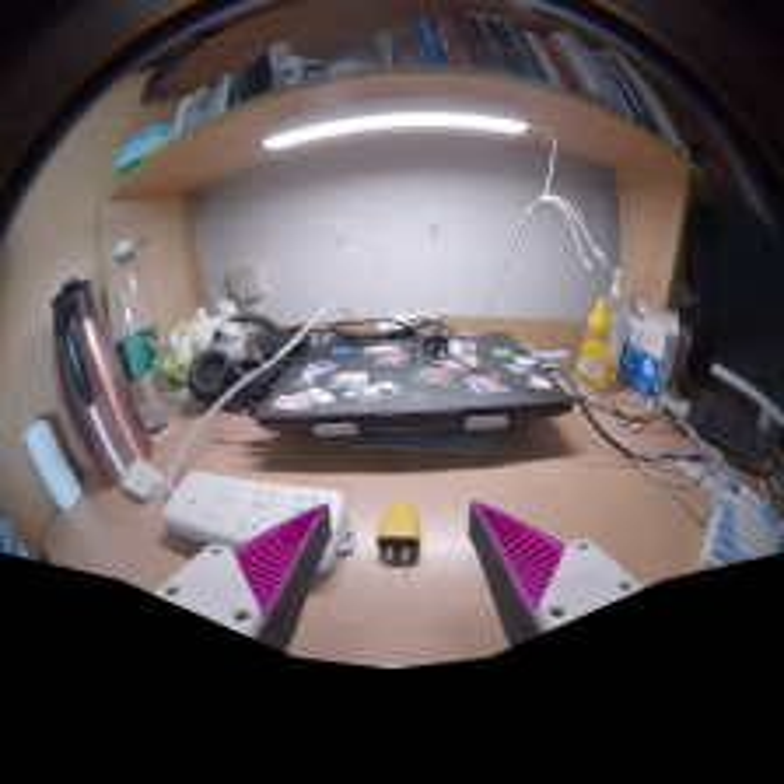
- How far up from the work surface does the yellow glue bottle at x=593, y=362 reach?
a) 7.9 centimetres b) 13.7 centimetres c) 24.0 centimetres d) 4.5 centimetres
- b
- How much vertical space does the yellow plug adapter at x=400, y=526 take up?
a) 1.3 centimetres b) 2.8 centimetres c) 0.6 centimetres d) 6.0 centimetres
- b
